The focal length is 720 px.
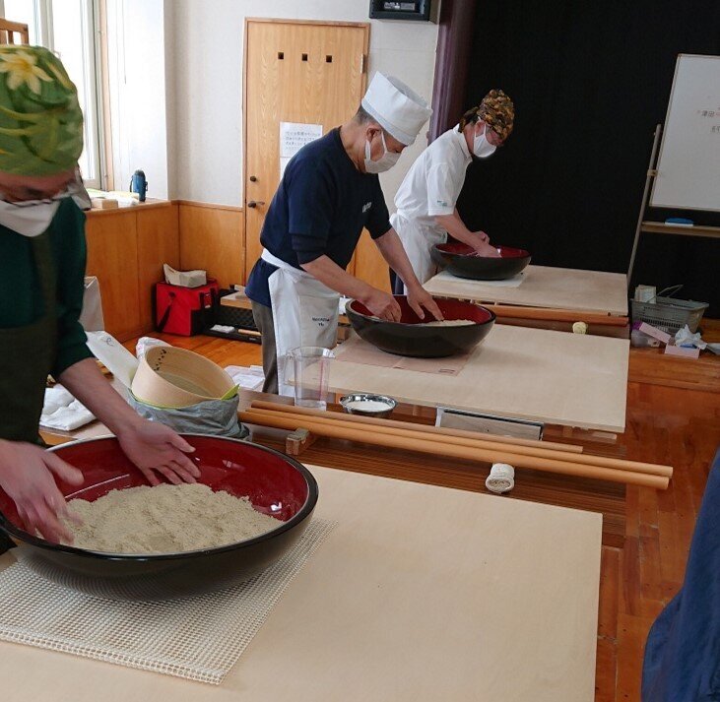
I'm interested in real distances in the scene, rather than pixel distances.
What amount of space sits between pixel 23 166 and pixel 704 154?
497cm

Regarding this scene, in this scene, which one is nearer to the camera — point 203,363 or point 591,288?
point 203,363

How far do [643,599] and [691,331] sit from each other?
285 centimetres

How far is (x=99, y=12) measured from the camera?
16.3ft

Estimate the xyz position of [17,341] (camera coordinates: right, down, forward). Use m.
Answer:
(-0.49, -0.01, 1.03)

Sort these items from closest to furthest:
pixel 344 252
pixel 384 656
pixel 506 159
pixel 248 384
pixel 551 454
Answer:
pixel 384 656
pixel 551 454
pixel 344 252
pixel 248 384
pixel 506 159

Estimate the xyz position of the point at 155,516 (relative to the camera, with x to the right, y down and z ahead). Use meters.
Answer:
(-0.26, 0.21, 0.93)

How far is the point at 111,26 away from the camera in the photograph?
5020 millimetres

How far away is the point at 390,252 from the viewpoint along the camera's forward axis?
2.48m

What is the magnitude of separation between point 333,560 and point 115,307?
4.24 m

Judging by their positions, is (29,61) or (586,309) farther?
(586,309)

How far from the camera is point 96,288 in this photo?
3.55m

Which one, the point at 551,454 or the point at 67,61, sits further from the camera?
the point at 67,61

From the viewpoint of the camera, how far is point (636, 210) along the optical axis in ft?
17.3

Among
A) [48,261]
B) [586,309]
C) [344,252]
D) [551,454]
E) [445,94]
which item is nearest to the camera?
[48,261]

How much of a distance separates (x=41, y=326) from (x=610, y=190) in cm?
494

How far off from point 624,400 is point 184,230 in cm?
430

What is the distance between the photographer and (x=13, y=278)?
100cm

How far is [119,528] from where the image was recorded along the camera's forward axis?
2.96 ft

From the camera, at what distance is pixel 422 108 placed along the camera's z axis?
217 centimetres

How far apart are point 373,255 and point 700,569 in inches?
181

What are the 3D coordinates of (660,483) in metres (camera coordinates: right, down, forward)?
(0.50, 0.22, 1.20)

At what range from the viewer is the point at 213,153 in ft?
17.3
